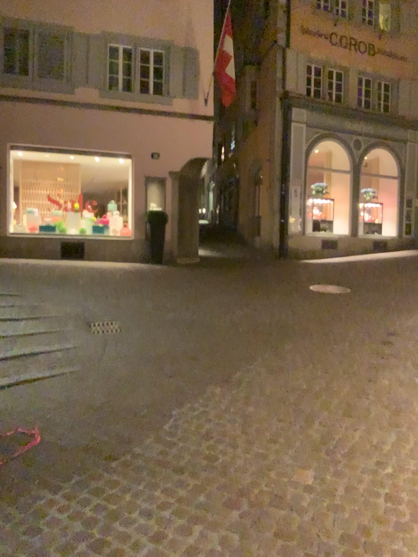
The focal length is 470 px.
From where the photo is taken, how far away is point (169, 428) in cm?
332

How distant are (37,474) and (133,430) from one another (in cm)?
71

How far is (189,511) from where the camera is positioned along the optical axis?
244cm

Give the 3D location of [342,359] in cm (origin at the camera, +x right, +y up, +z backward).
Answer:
(134, -87, -470)

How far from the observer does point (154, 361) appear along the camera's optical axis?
4645mm

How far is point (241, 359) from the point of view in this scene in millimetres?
4754

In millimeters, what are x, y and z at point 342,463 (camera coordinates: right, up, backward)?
(814, -1164, -2848)

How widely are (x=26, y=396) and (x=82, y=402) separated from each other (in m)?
0.49

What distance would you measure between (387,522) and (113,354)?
3.11 metres

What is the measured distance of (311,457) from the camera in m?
2.93

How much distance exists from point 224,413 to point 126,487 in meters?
1.11

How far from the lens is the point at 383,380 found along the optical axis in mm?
4145

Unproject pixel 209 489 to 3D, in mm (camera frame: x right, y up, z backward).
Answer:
(5, -1215, -2615)

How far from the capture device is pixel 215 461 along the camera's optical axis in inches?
114

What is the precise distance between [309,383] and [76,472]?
2.17 m

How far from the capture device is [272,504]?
247cm

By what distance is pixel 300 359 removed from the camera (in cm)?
474
